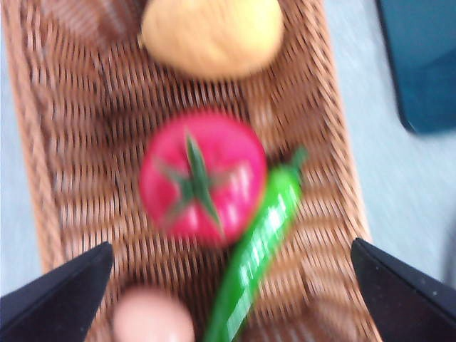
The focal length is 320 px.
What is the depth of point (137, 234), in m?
0.250
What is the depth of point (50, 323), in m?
0.088
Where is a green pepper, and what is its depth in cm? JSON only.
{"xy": [254, 253], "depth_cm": 22.5}
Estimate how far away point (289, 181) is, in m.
0.226
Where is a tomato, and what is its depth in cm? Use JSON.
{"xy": [203, 176], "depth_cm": 18.3}
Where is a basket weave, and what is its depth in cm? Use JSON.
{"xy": [94, 96], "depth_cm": 24.3}
